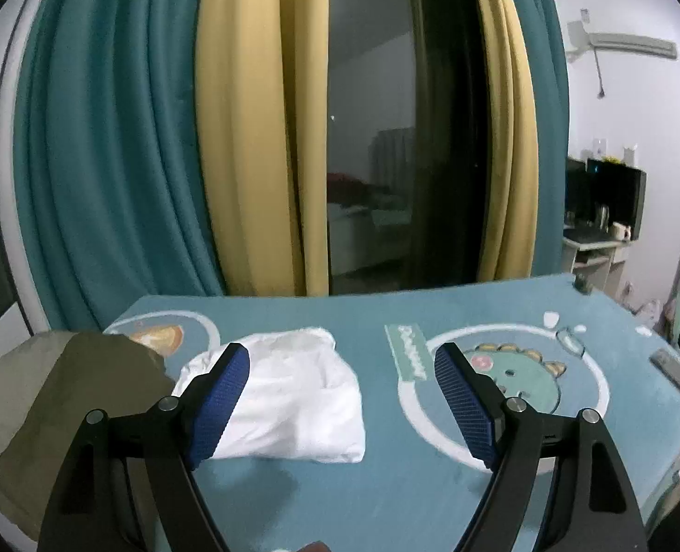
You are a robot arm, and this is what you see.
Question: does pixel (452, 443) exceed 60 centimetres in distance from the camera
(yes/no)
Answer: no

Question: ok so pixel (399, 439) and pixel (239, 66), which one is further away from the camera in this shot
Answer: pixel (239, 66)

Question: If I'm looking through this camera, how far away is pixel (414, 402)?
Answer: 35.4 centimetres

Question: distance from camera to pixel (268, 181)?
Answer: 59.7 centimetres

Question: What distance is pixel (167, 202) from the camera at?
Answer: 55.2 centimetres

